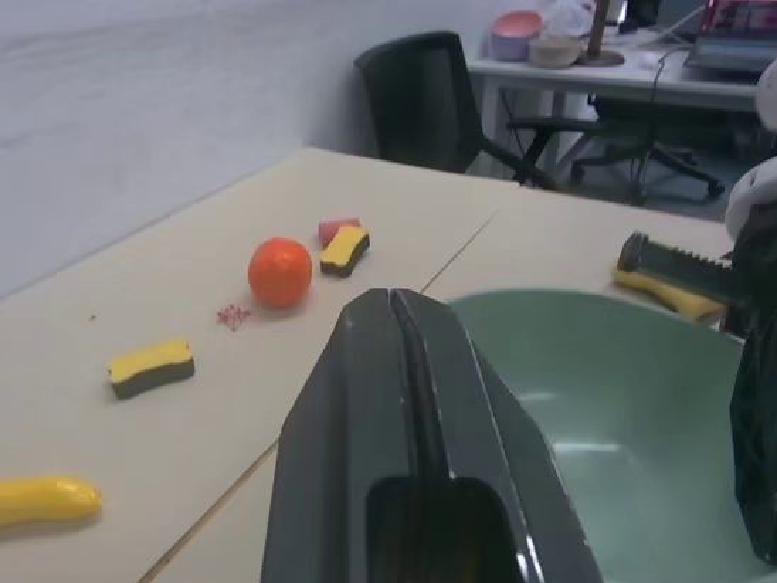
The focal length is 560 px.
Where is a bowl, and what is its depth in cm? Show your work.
Position in the image: (526, 24)
Edges: (491, 35), (538, 35)
Size in pixels = 538 − 491 = 47 px
Real size ≈ 10.9 cm
Distance = focal length × real size / size in pixels = 560 × 10.9 / 47 = 129.9 cm
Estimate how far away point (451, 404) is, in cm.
6.5
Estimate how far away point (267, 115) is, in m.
0.836
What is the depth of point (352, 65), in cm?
96.0
